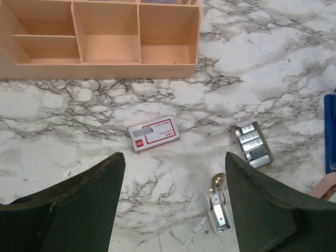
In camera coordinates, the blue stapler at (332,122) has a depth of 0.360 m.
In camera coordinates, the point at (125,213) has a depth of 0.311 m.
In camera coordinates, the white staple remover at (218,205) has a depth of 0.302 m.
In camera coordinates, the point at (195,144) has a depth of 0.343 m.
